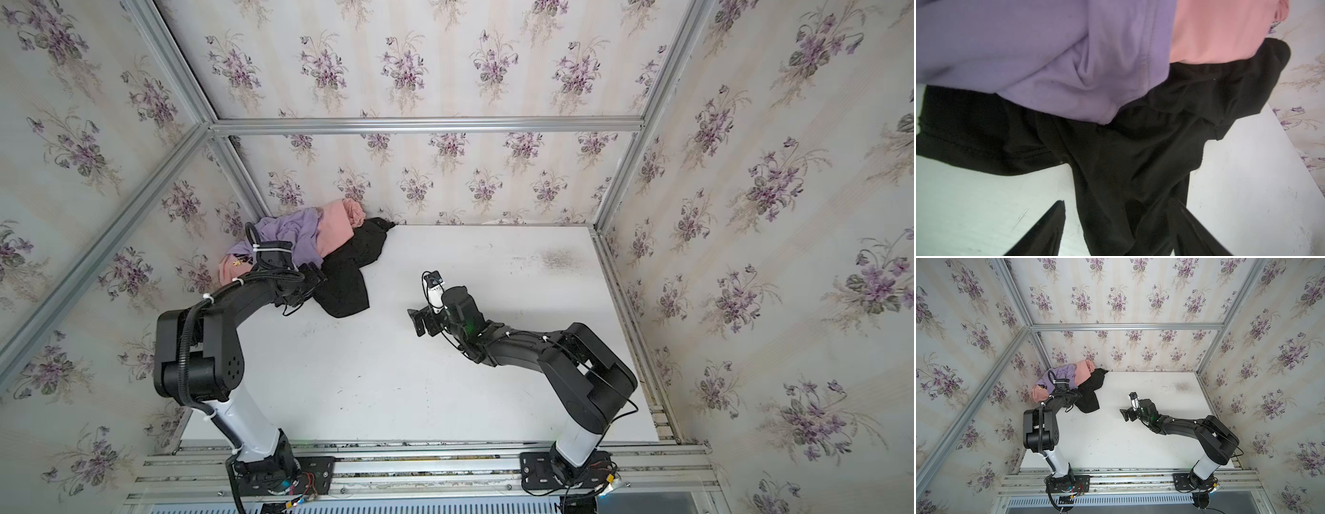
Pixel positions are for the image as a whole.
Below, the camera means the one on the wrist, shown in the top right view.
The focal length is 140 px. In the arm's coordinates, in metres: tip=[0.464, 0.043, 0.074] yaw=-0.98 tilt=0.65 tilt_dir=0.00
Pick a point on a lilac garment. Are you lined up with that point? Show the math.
Lilac garment: pixel (1048, 55)
Spot straight below the gripper: (1102, 192)
Error right in the image ≈ -0.043 m
Error up in the image ≈ 0.090 m
Image right, in the arm's axes = (cos(yaw), sin(yaw)) = (cos(-0.98), sin(-0.98)) = (0.557, -0.830)
Image up, in the arm's axes = (-sin(yaw), cos(yaw)) = (0.830, 0.557)
Move = error right × image right + error up × image up = -0.043 × (0.557, -0.830) + 0.090 × (0.830, 0.557) = (0.051, 0.086) m
Target = tip + move = (0.464, 0.043) + (0.051, 0.086) = (0.515, 0.129) m
Distance to move = √(0.051² + 0.086²) = 0.100 m
Lined up (within 0.02 m)? 0.100 ≥ 0.02, so no
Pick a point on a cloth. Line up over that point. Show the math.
Cloth: pixel (1115, 165)
Spot straight below the gripper: (1102, 192)
Error right in the image ≈ 0.020 m
Error up in the image ≈ 0.015 m
Image right, in the arm's axes = (cos(yaw), sin(yaw)) = (cos(-0.98), sin(-0.98)) = (0.557, -0.830)
Image up, in the arm's axes = (-sin(yaw), cos(yaw)) = (0.830, 0.557)
Move = error right × image right + error up × image up = 0.020 × (0.557, -0.830) + 0.015 × (0.830, 0.557) = (0.024, -0.008) m
Target = tip + move = (0.464, 0.043) + (0.024, -0.008) = (0.488, 0.035) m
Distance to move = √(0.024² + (-0.008)²) = 0.025 m
Lined up already (within 0.02 m)? 0.025 ≥ 0.02, so no
